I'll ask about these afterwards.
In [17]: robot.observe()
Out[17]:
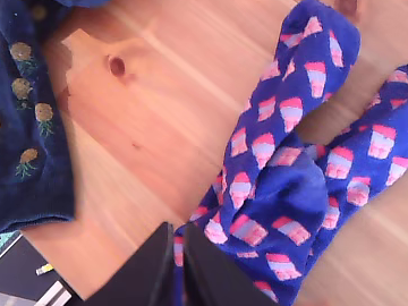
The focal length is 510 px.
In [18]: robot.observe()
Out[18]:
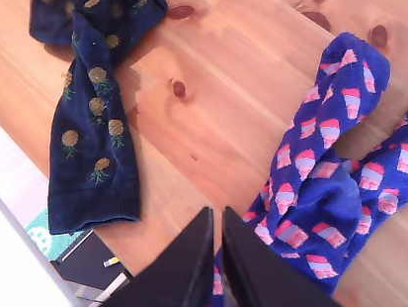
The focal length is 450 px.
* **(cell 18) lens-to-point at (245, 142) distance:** 38.7 centimeters.
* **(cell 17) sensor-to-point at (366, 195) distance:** 34.8 centimeters.
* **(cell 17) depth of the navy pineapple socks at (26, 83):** 38.0 centimeters.
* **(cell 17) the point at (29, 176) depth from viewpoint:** 37.0 centimeters.
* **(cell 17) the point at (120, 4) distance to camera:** 41.9 centimeters.
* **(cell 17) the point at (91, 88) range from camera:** 40.0 centimeters.
